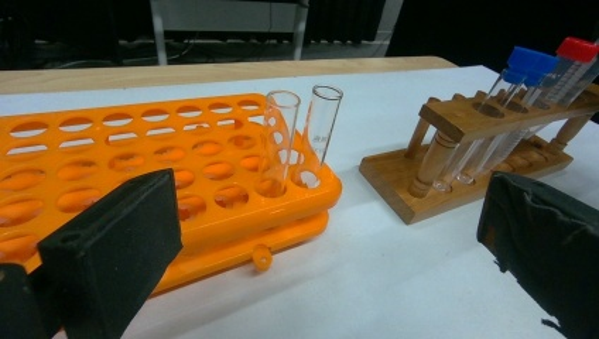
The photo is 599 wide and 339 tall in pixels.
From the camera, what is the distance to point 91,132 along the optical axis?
7.22 inches

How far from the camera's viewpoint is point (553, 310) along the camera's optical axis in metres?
0.06

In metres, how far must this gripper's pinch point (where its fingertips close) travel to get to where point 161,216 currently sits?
0.06

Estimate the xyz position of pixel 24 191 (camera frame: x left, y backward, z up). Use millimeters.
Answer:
(129, -143, -10)

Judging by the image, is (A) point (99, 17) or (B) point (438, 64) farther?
(A) point (99, 17)

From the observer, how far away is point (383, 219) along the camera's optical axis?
0.23 metres

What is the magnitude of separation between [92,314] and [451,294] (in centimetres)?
19.9

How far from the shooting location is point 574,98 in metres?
0.24

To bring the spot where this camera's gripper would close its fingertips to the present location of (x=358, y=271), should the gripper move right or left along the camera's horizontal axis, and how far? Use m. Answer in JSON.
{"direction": "right", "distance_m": 0.028}

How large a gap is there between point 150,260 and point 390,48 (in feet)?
5.35

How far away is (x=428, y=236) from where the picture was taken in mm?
227

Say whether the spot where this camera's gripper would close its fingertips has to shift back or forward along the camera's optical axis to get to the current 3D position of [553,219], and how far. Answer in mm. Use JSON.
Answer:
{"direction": "back", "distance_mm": 50}

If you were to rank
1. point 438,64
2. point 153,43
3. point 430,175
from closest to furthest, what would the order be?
point 430,175, point 438,64, point 153,43

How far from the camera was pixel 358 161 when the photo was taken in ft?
0.93

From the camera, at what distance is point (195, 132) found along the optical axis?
0.20 metres

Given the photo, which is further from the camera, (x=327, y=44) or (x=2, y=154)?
(x=327, y=44)

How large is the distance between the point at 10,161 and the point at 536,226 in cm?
22.0

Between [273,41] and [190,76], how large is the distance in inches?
77.66

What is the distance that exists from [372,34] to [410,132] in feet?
8.13

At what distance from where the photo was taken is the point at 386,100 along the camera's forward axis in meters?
0.39

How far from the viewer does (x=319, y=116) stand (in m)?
0.15

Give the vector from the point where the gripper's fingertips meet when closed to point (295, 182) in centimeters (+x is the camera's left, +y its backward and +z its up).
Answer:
(1.2, -6.5, 0.0)

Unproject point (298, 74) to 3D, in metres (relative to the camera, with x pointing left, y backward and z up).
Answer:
(0.001, -0.463, 0.144)

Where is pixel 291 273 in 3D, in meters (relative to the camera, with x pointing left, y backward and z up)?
(0.005, -0.186, -0.063)

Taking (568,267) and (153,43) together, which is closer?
(568,267)

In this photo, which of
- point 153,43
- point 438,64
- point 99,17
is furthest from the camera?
point 153,43

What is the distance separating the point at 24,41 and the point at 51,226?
183.6cm
